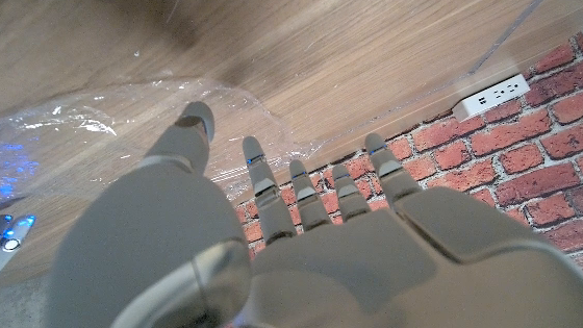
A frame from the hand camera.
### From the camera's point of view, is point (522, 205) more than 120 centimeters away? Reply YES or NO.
NO.

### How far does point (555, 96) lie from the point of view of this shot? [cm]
63.9 centimeters.

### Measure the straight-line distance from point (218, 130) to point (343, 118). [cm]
22.2 centimeters.

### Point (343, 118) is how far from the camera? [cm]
40.4 centimeters.

